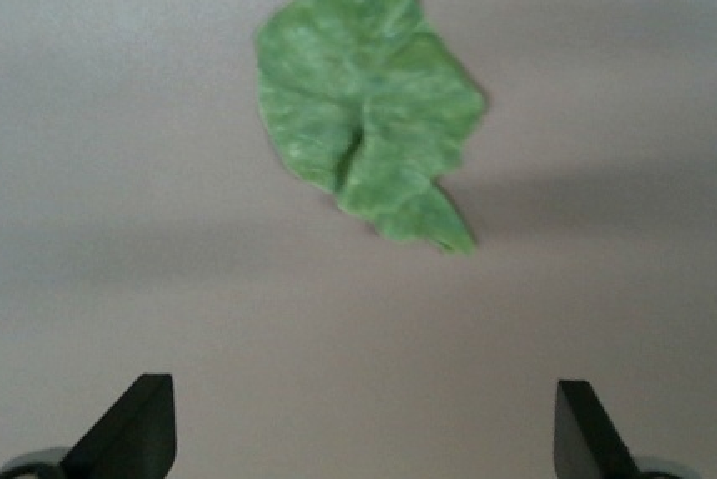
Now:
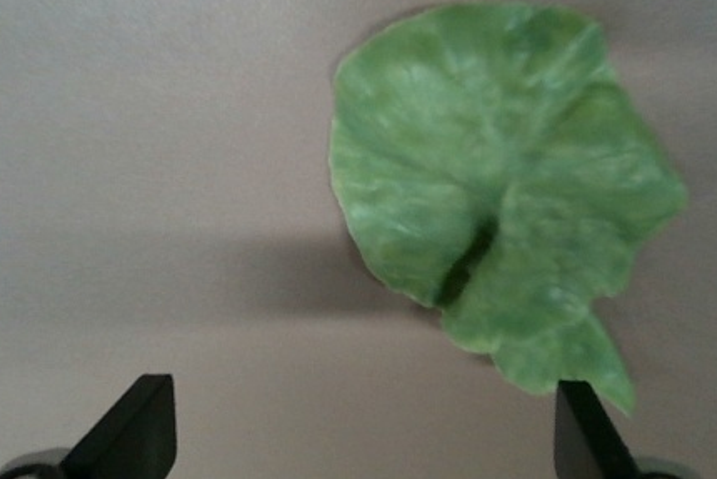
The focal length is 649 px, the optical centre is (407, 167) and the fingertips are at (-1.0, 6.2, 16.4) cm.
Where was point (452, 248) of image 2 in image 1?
[338, 147]
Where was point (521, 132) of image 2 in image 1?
[369, 65]
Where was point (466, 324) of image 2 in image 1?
[352, 199]
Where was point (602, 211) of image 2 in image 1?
[429, 114]
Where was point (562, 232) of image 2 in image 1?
[405, 130]
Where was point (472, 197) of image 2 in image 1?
[347, 112]
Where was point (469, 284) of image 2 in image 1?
[351, 171]
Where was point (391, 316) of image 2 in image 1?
[305, 202]
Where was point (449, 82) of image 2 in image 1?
[320, 36]
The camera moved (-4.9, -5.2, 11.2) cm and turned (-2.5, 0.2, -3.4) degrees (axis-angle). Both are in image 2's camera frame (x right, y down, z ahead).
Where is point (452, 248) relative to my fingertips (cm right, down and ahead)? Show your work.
In image 1: (338, 147)
Lens distortion: small
With the camera's turn undone = (338, 147) rotated by (2.5, -0.2, 3.4) degrees = (338, 114)
Disparity in y = 114 - 248 = -134 px
Pixels from centre = 114 - 167 = -53 px
Depth = (focal length · move down - pixels from centre · move ahead) / disparity = (649 · (-5.2) - (-53) · 11.2) / (-134) = (-3374.8 - (-593.6)) / (-134) = -2781.2 / (-134) = 20.8 cm
Right of the camera = (x - centre x) · depth / focal length = (452 - 407) · 20.8 / 649 = 1.4 cm
Down from the camera = (y - centre y) · depth / focal length = (248 - 167) · 20.8 / 649 = 2.6 cm
From the fingertips = (right, down, depth) - fingertips = (1.4, 2.6, 20.8) - (-1.0, 6.2, 16.4) = (2.4, -3.6, 4.4) cm
Between the fingers? no
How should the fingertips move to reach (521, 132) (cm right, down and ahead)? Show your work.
In image 1: (369, 65)
Lens distortion: small
With the camera's turn undone = (369, 65) rotated by (2.5, -0.2, 3.4) degrees = (373, 34)
Disparity in x = 373 - 521 = -148 px
Pixels from centre = 373 - 407 = -34 px
Depth = (focal length · move right - pixels from centre · move ahead) / disparity = (649 · (-4.9) - (-34) · 11.2) / (-148) = (-3180.1 - (-380.8)) / (-148) = -2799.3 / (-148) = 18.9 cm
Right of the camera = (x - centre x) · depth / focal length = (521 - 407) · 18.9 / 649 = 3.3 cm
Down from the camera = (y - centre y) · depth / focal length = (132 - 167) · 18.9 / 649 = -1.0 cm
From the fingertips = (right, down, depth) - fingertips = (3.3, -1.0, 18.9) - (-1.0, 6.2, 16.4) = (4.3, -7.2, 2.5) cm
Between the fingers? no
